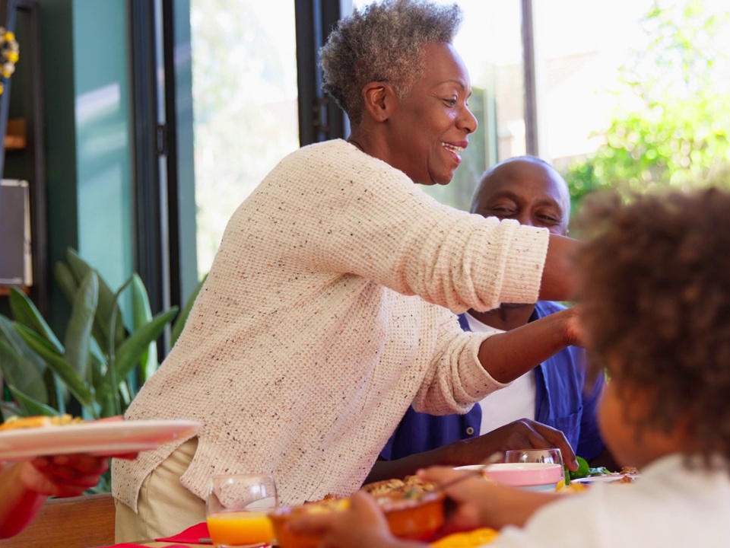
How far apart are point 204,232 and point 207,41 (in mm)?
812

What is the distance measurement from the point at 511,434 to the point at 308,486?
34 cm

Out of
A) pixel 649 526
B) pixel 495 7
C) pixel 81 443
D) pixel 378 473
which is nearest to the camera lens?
pixel 649 526

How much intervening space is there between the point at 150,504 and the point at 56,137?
3038 millimetres

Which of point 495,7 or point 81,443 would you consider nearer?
point 81,443

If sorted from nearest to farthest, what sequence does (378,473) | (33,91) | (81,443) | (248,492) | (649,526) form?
(649,526) < (81,443) < (248,492) < (378,473) < (33,91)

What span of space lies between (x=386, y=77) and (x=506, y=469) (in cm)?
83

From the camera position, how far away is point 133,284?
13.3 feet

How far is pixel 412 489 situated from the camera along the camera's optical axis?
970 millimetres

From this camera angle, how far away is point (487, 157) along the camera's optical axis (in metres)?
3.45

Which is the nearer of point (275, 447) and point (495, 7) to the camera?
point (275, 447)

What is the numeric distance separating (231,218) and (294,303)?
0.22m

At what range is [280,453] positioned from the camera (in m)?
1.67

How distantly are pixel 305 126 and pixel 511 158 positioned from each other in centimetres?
144

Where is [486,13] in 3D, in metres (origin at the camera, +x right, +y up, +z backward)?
(0.39, 0.83, -3.35)

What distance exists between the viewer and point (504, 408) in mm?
2346

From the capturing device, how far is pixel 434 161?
6.24ft

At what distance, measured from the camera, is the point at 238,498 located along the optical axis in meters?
1.19

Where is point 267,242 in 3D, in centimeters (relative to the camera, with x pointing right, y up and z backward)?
(-15, 5, -167)

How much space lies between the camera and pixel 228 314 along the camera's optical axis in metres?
1.69

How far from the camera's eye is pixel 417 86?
187 centimetres

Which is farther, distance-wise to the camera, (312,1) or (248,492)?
(312,1)

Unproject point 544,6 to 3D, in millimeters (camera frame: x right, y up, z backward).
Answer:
(569, 850, -3328)
